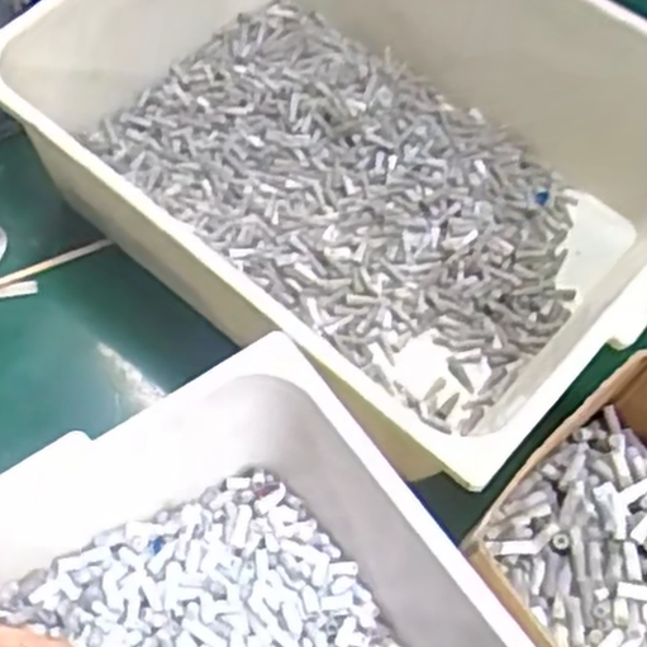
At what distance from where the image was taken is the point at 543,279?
568 millimetres

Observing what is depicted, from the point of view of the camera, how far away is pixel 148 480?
431 millimetres

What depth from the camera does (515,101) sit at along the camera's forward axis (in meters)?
0.632

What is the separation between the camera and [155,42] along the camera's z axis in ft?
1.931

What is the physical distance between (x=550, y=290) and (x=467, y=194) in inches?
3.16

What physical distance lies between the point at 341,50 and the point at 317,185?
11.6cm

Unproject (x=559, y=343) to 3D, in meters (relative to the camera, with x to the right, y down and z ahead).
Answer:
(0.138, 0.013, 0.551)

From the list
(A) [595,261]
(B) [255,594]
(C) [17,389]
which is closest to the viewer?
(B) [255,594]

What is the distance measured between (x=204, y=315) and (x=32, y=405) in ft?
0.392

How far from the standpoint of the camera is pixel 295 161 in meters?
0.598

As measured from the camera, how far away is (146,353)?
0.554 m

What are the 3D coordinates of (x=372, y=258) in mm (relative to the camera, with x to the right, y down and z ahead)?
(29, -40, 568)

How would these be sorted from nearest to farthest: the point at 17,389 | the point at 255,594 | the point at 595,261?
the point at 255,594
the point at 17,389
the point at 595,261

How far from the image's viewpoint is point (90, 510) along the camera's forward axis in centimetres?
41.7

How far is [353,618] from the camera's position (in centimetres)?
45.3

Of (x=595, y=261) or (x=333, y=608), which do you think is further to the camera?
(x=595, y=261)

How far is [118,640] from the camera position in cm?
41.6

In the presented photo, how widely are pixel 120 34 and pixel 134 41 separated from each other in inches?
0.44

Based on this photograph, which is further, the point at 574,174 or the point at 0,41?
the point at 574,174

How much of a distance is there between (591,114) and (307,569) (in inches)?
13.55

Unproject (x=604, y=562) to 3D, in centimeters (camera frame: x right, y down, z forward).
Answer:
(12.8, 11.1, 42.3)

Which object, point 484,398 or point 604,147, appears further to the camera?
point 604,147

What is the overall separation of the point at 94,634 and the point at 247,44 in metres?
0.413
